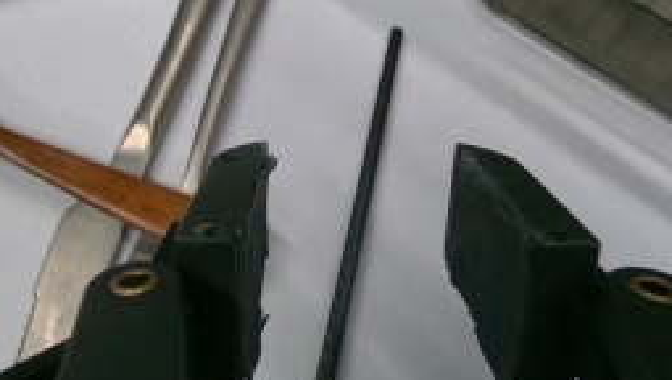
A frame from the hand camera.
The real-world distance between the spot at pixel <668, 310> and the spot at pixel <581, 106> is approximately 134 mm.
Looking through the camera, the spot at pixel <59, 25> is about 207 mm away.
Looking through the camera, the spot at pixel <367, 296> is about 161 mm away.
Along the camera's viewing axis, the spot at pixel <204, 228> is 74 mm out.
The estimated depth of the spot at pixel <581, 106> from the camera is 188 mm.
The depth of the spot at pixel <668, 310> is 67 mm.
